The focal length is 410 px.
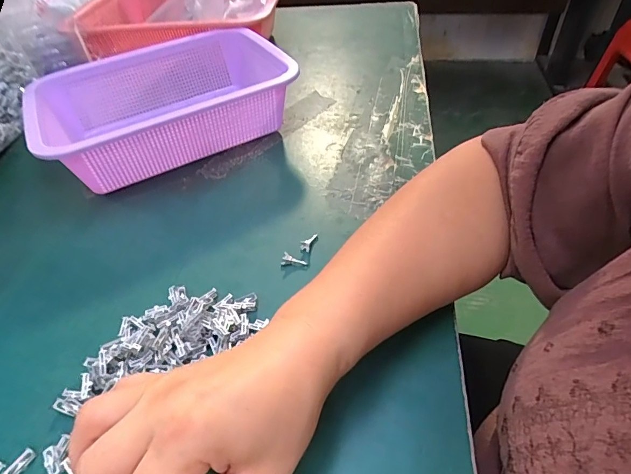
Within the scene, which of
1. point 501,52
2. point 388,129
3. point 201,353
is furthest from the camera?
point 501,52

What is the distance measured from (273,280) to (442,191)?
0.471 feet

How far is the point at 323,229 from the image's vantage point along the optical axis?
357mm

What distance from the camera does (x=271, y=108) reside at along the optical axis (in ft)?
1.389

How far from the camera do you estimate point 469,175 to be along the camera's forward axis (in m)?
0.274

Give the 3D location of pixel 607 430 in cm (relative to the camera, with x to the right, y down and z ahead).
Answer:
(12.6, 8.3, 17.5)

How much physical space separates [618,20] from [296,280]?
2322mm

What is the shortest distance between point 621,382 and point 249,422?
0.539 ft

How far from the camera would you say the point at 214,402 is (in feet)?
0.561

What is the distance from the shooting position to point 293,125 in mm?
477

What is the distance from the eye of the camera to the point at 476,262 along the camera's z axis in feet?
0.853

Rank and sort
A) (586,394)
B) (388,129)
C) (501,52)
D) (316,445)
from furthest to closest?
(501,52)
(388,129)
(316,445)
(586,394)

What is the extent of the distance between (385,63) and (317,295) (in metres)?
0.460

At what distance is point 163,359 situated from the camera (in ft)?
0.894

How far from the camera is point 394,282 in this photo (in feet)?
0.771

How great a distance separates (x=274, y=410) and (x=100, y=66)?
46.6 centimetres

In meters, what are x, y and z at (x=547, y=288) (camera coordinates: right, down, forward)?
(0.151, 0.033, 0.263)

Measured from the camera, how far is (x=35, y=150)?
13.64 inches

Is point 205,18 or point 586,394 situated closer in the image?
point 586,394

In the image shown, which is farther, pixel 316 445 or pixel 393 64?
pixel 393 64

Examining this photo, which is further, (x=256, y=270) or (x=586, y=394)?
(x=256, y=270)

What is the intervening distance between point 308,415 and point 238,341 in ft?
0.338

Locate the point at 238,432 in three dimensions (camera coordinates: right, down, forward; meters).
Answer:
(-0.032, 0.081, 0.168)
